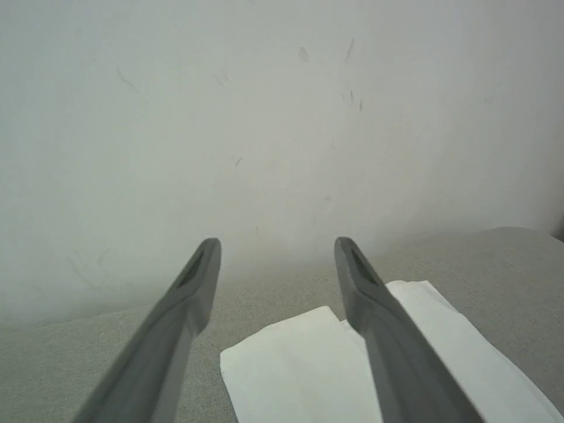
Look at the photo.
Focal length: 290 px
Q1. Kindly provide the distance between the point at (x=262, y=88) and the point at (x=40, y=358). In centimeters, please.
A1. Around 37.5 cm

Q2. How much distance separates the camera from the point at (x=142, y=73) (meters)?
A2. Around 0.312 m

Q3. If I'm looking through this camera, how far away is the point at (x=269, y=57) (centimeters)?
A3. Around 33.6 cm

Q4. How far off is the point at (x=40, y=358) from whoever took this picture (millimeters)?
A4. Around 283 mm

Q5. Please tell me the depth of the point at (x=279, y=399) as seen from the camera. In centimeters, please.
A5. Around 25.7 cm

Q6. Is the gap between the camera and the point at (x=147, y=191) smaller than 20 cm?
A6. No

